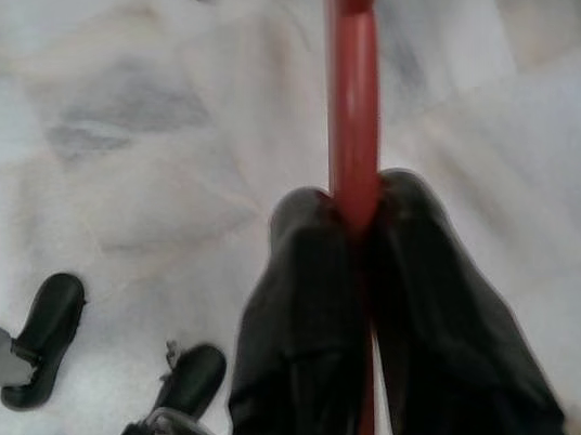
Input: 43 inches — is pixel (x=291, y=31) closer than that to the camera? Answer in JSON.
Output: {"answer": true}
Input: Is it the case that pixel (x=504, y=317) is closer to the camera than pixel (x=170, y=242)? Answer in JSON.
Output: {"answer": true}
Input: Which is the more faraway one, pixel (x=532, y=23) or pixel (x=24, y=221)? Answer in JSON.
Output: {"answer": "pixel (x=532, y=23)"}
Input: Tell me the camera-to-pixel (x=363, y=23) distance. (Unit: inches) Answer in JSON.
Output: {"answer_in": 2.8}
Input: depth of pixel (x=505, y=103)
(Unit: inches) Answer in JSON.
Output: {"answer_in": 27.4}
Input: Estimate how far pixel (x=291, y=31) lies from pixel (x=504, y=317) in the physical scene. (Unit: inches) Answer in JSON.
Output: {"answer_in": 27.1}
